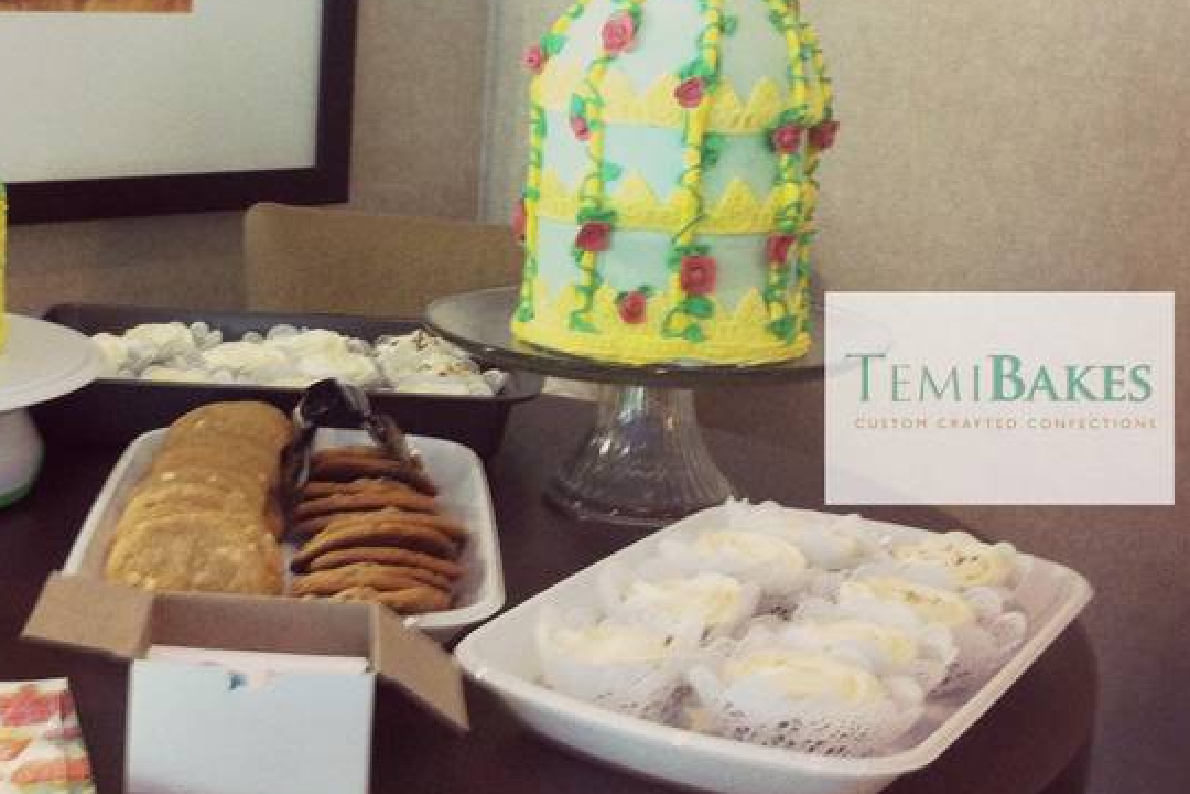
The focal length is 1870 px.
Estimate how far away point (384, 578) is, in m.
1.143
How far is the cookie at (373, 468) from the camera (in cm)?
136.8
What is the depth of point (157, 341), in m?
1.644
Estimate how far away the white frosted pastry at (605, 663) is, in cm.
99.3
